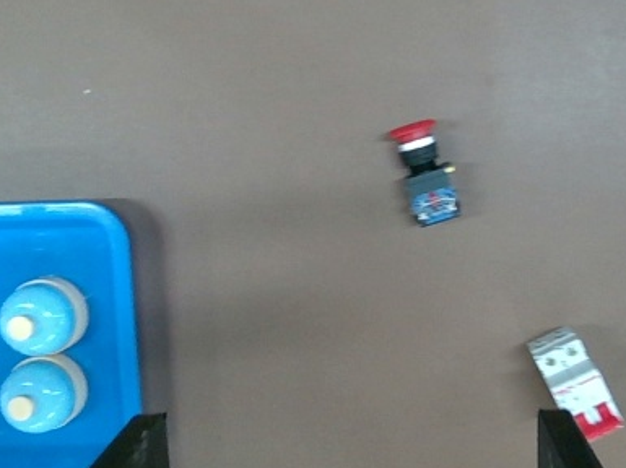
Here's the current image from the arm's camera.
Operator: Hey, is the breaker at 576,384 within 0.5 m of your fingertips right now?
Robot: yep
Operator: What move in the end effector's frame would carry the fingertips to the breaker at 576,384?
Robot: 0.144 m to the right / 0.109 m down / 0.274 m forward
